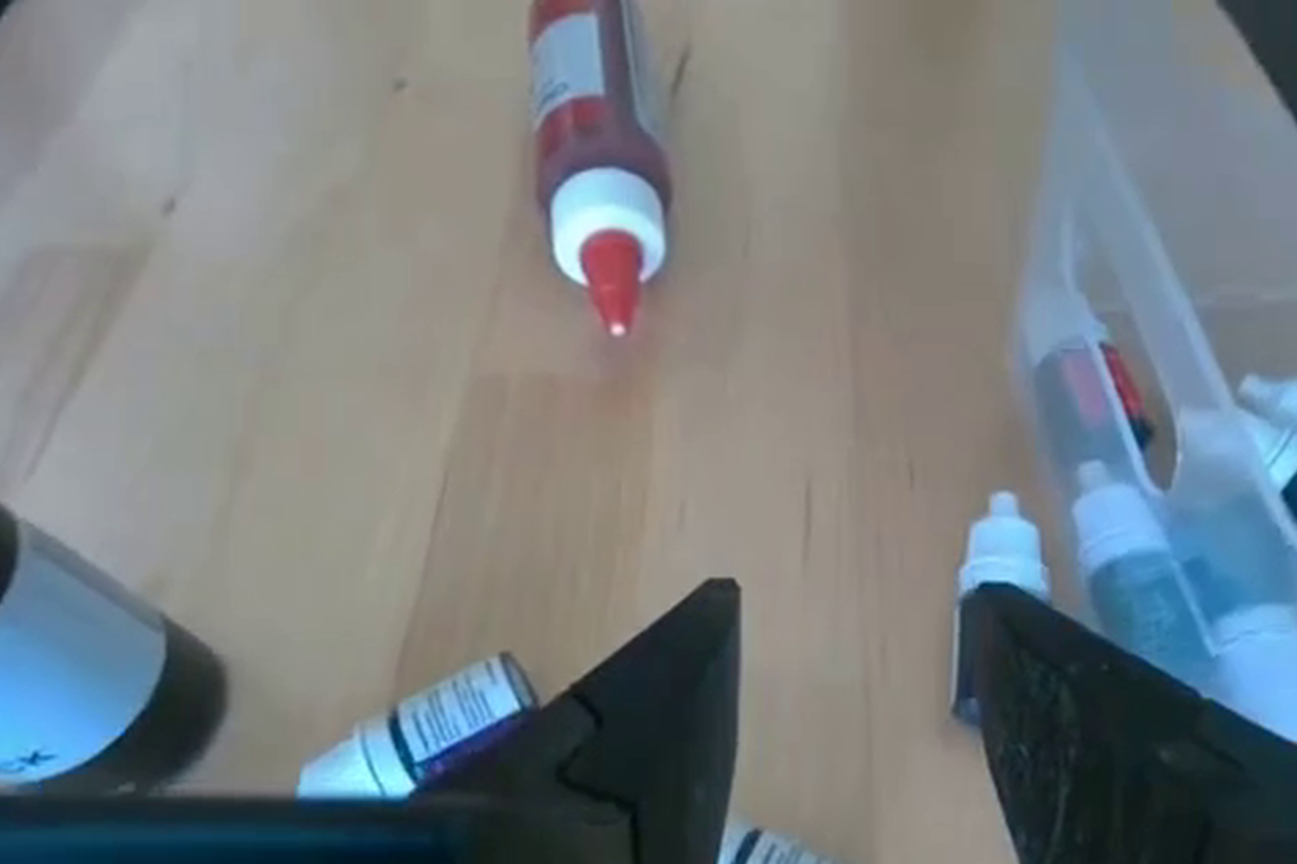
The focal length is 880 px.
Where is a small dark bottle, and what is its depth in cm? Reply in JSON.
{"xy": [66, 693], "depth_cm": 13.3}
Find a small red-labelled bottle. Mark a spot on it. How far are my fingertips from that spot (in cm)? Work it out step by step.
Where the fingertips would meet: at (863, 644), depth ≈ 10.9 cm
Small red-labelled bottle: at (595, 96), depth ≈ 22.1 cm
Ahead = object depth - fingertip depth = 22.1 - 10.9 = 11.2 cm
Right of the fingertips ≈ -5.6 cm
Down from the fingertips ≈ -11.9 cm
Straight-line distance = √(ahead² + right² + down²) = √(11.2² + (-5.6)² + (-11.9)²) = 17.3 cm
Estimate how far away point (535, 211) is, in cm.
24.8
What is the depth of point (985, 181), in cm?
25.6
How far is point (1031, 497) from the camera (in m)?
0.199
